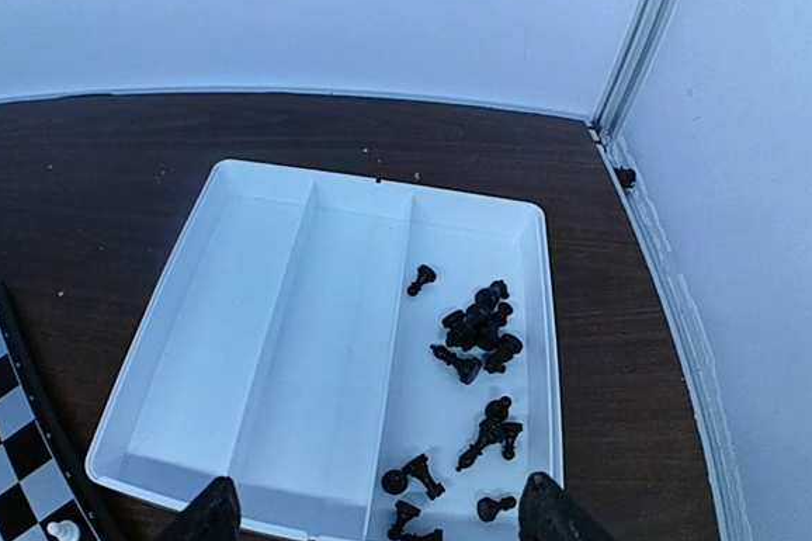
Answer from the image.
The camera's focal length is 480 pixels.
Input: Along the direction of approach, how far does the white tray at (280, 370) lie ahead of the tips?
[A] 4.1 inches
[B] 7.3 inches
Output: B
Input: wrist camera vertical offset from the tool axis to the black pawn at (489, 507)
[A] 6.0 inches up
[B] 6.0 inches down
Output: B
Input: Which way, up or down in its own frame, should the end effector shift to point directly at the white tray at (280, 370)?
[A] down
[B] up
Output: A
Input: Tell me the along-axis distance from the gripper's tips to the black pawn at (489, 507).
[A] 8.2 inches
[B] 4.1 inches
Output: B
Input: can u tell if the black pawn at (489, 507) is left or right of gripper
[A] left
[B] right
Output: B
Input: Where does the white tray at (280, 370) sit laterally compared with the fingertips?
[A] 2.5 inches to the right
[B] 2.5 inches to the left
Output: B
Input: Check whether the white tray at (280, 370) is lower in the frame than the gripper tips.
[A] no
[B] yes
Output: A
